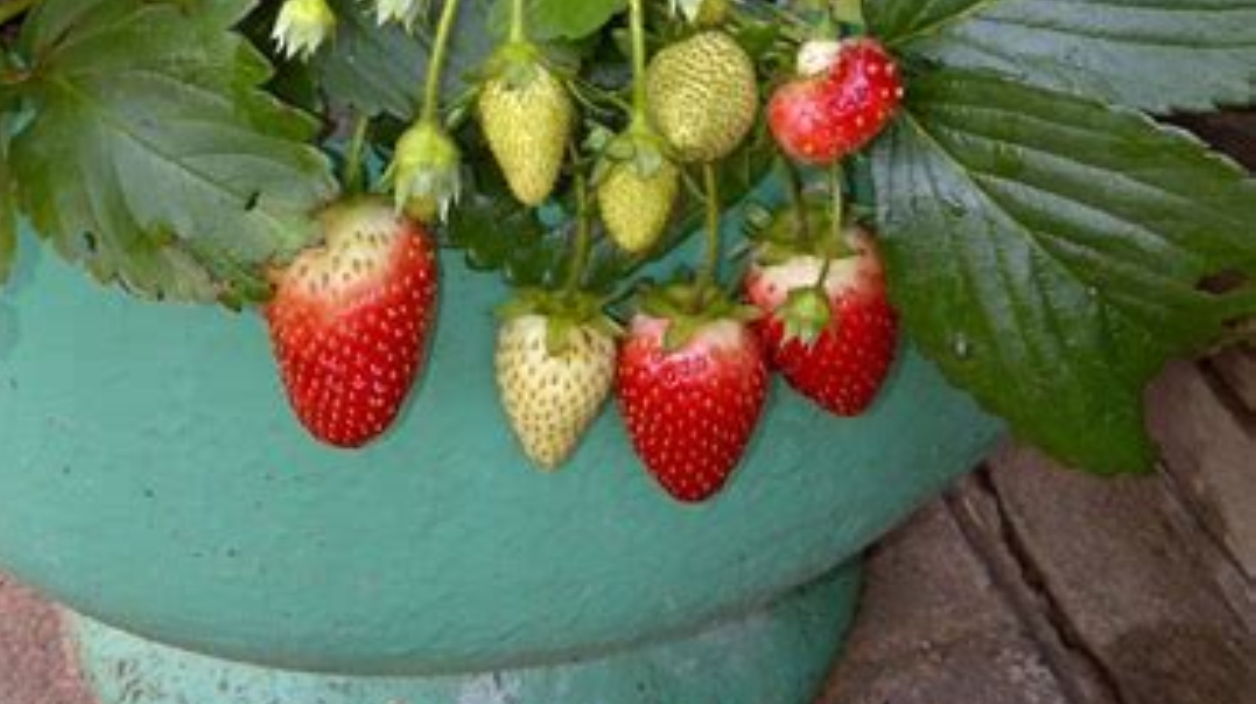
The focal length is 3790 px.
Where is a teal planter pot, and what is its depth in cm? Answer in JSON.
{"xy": [393, 562], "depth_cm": 85.6}
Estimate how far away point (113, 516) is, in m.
0.857
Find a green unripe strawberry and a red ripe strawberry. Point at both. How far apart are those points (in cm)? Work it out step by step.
Green unripe strawberry: pixel (554, 376), depth ≈ 78.1 cm
Red ripe strawberry: pixel (355, 320), depth ≈ 76.4 cm
Gap in the image plane ≈ 4.3 cm
Depth gap = 78.1 − 76.4 = 1.7 cm
Total distance = √(gap in the image plane² + depth gap²) = √(4.3² + 1.7²) = 4.6 cm
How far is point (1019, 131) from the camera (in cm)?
76.7
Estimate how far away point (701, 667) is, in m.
1.089
